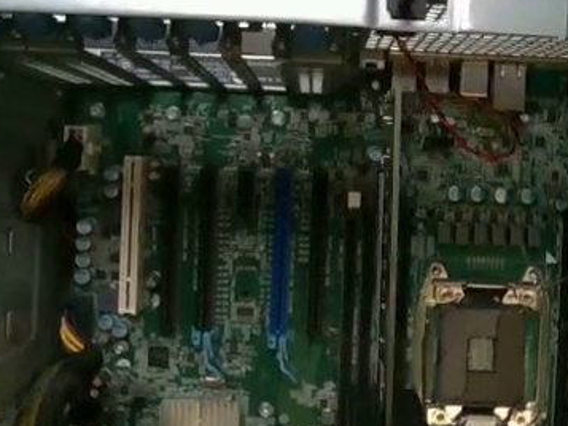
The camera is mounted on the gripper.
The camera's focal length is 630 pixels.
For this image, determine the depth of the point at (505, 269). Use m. 0.352 m
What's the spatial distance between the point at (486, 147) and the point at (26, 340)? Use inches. 10.4 in
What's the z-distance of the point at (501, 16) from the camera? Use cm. 19.6 cm
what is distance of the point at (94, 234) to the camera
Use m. 0.359 m
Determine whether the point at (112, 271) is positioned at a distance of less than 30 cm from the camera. no
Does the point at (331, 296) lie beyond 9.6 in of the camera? yes
